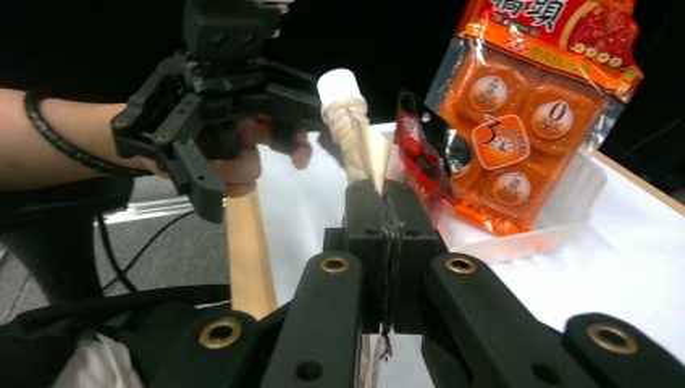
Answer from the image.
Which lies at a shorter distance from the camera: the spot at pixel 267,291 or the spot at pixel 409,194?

the spot at pixel 409,194

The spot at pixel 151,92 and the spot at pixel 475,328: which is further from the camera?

the spot at pixel 151,92

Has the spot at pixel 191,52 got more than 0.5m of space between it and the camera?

no

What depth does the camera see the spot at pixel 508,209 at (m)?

about 0.386m

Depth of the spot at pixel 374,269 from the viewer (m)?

about 0.081m

